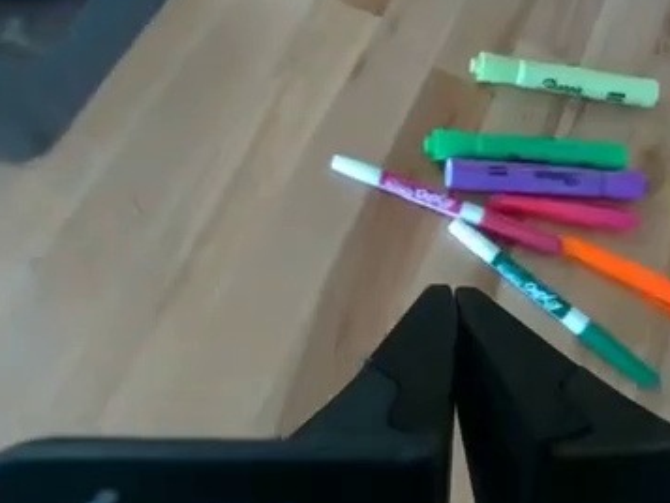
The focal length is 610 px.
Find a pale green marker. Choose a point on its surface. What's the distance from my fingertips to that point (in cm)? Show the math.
Where the fingertips would meet: at (462, 320), depth ≈ 11.0 cm
Pale green marker: at (496, 68), depth ≈ 37.8 cm
Forward = object depth - fingertip depth = 37.8 - 11.0 = 26.8 cm
Right of the fingertips ≈ 4.6 cm
Down from the fingertips ≈ -11.0 cm
Distance = √(forward² + right² + down²) = √(26.8² + 4.6² + (-11.0)²) = 29.3 cm
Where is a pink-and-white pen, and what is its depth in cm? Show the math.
Pixel: (350, 167)
Edges: (333, 160), (560, 249)
Size in the image = √((560 - 333)² + (249 - 160)²) = 244 px
Real size ≈ 13.7 cm
Distance = focal length × real size / size in the image = 610 × 13.7 / 244 = 34.2 cm
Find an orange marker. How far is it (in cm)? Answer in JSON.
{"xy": [667, 293], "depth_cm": 33.8}
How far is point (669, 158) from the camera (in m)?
0.385
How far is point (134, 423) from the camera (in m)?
0.279
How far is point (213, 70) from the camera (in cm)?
36.1
